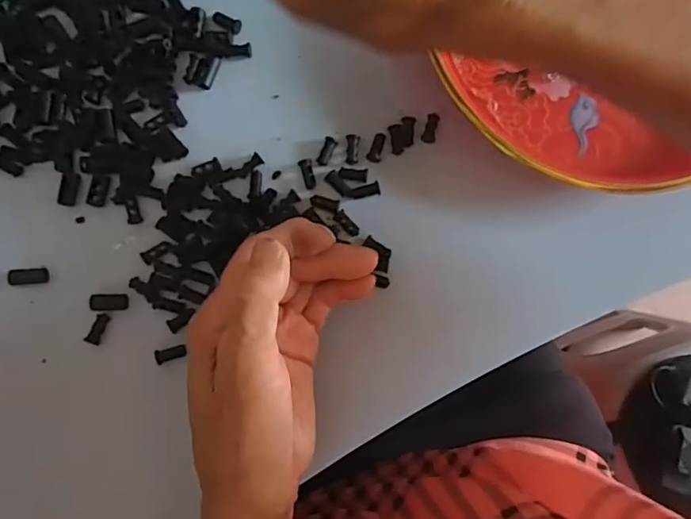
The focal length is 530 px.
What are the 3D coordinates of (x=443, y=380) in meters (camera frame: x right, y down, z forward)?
(0.056, 0.069, 0.301)

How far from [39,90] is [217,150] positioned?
104mm

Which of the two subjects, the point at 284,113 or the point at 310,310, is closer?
the point at 310,310

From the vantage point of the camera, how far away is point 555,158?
1.009ft

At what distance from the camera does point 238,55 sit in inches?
12.12

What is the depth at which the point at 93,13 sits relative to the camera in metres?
0.30

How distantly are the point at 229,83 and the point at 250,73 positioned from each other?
0.045 feet

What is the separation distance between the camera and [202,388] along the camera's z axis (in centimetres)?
22.1

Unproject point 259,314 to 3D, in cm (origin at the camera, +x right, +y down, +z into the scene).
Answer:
(-3.5, 2.3, 21.7)

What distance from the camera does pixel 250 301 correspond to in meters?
0.22

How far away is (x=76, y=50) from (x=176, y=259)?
0.13 m

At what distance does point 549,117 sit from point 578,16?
0.13 metres

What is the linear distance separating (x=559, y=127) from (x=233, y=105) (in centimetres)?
19.1

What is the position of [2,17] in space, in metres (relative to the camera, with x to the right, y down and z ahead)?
(-0.194, -0.137, 0.300)

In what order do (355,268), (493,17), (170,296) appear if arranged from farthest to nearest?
(170,296)
(355,268)
(493,17)

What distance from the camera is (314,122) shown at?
1.006 feet

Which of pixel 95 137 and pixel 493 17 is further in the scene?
pixel 95 137

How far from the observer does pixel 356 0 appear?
191 millimetres

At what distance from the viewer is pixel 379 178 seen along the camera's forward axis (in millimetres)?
302

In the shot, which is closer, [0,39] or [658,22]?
[658,22]

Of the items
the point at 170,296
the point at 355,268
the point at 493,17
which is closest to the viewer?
the point at 493,17

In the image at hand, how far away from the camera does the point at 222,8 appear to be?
0.31m

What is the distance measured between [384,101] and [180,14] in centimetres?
12.9
